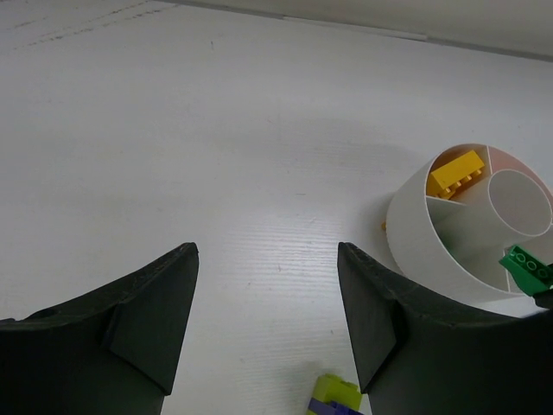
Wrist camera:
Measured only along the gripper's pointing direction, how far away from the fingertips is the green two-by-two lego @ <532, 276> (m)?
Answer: 0.027 metres
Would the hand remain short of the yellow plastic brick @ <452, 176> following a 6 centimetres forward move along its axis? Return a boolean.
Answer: true
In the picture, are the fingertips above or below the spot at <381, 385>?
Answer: above
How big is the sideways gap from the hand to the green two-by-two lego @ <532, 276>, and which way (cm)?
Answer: right by 17.8 centimetres
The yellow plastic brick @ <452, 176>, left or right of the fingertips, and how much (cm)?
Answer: right by 16.7 centimetres
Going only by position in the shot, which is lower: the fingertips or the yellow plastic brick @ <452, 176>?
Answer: the fingertips
